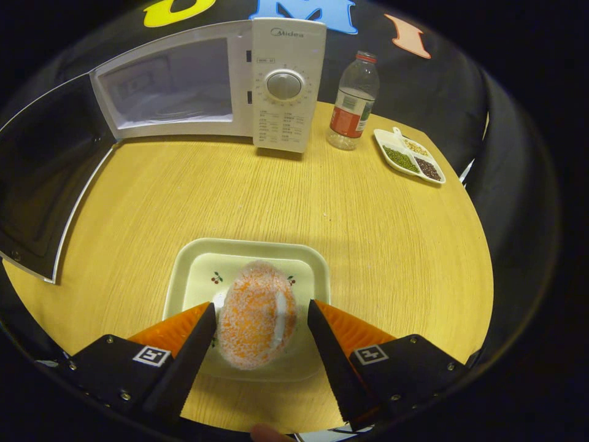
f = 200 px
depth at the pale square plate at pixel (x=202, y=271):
6.8 inches.
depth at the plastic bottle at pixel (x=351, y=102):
9.5 inches.
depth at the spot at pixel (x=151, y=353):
2.0 inches.
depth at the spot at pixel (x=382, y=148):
12.9 inches.
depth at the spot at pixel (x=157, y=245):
6.9 inches.
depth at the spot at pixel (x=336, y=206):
9.8 inches.
